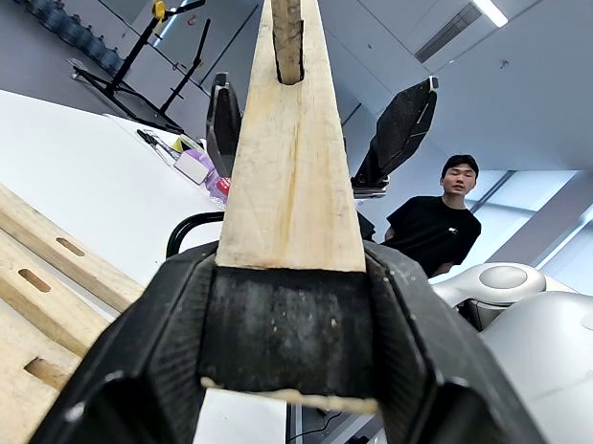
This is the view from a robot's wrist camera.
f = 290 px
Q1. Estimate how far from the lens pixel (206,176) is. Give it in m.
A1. Maybe 0.917m.

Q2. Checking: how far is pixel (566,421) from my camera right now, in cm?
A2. Around 16.8cm.

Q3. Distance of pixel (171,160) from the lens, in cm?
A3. Pixel (171,160) sits about 91.6cm away.

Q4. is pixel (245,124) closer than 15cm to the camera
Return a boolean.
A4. True

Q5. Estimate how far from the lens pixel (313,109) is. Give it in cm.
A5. Looks like 11.3cm.

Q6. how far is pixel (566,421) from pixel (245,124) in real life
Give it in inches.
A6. roughly 9.8in

